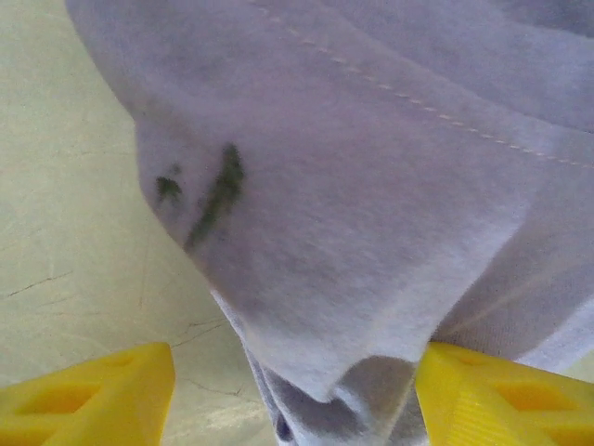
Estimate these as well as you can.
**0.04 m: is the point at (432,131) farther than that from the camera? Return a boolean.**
True

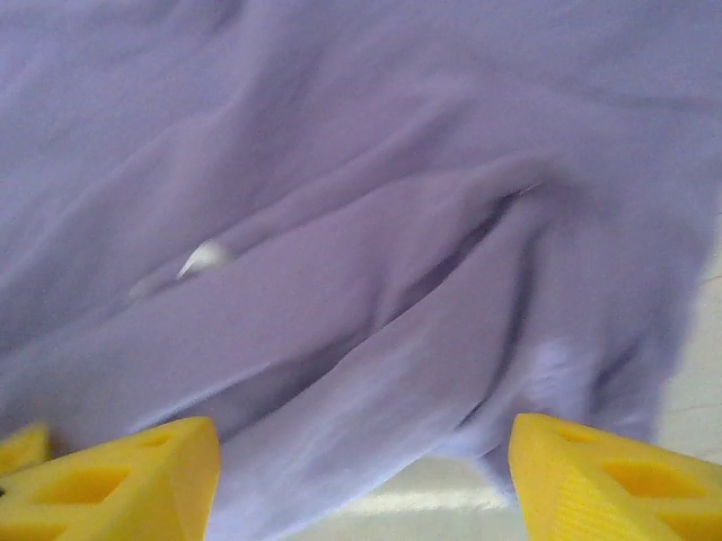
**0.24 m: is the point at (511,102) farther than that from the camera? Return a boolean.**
False

